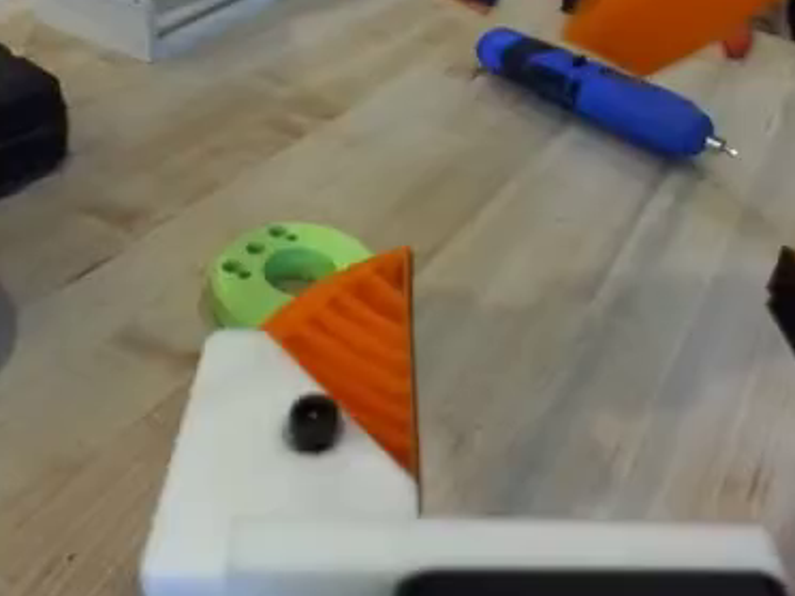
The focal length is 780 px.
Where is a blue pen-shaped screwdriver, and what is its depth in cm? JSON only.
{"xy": [601, 95], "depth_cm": 60.1}
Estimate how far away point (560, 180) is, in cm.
55.3
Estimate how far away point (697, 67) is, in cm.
76.0
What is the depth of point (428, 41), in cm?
70.7
